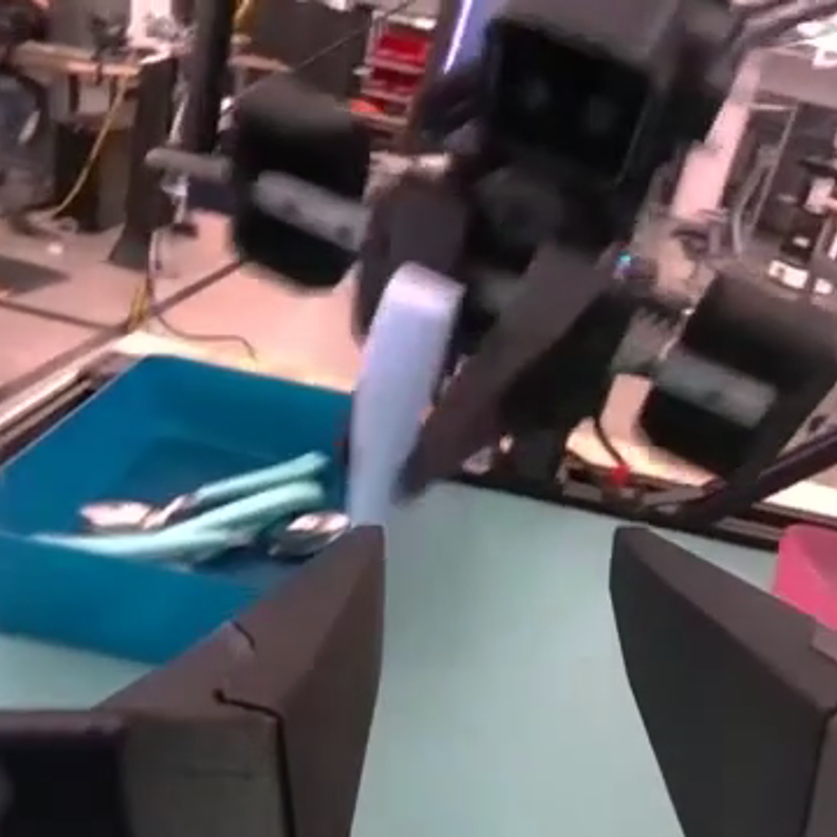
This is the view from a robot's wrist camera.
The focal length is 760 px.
Please tell me the depth of the pale blue spoon handle located at [310, 463] as seen from the camera.
Options: 995 mm | 532 mm
532 mm
How far is the pale blue spoon handle located at [310, 463] laterally from where the fingertips are?
Options: left 97 mm | right 97 mm
left 97 mm
